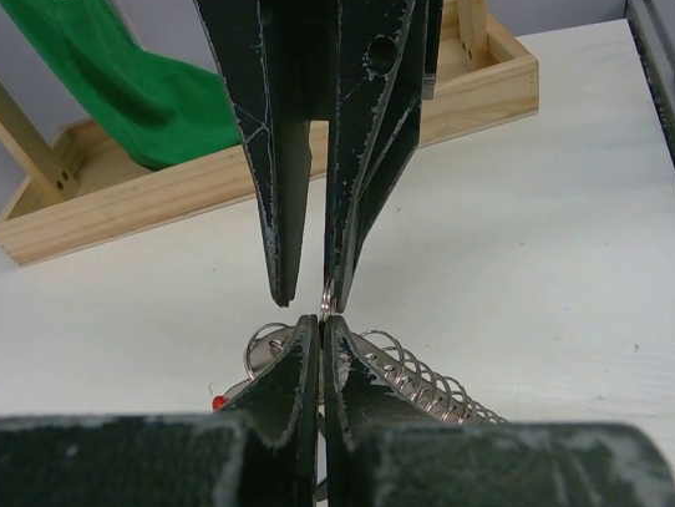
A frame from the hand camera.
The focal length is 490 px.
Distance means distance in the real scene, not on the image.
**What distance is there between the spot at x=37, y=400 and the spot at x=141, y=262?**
150 millimetres.

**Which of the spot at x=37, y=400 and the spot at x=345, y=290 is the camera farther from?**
The spot at x=37, y=400.

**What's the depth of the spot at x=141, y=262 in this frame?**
468 millimetres.

